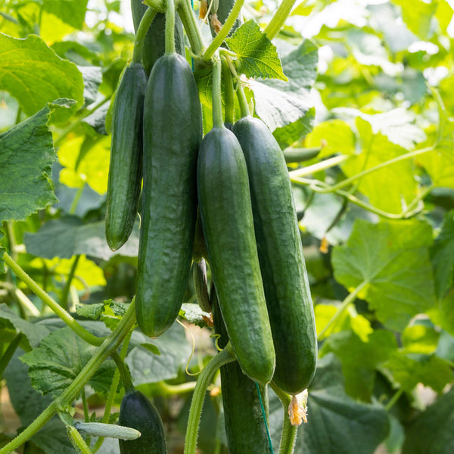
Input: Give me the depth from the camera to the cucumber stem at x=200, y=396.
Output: 55.8 centimetres.
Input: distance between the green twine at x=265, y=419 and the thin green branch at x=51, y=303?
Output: 18.0 centimetres.
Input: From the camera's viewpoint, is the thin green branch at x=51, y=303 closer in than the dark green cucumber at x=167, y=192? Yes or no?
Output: No.
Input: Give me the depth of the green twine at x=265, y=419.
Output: 56.8 centimetres.
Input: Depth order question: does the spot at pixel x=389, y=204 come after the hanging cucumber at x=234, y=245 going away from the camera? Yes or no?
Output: Yes.
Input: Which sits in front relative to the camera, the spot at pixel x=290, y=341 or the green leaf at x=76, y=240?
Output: The spot at pixel x=290, y=341.
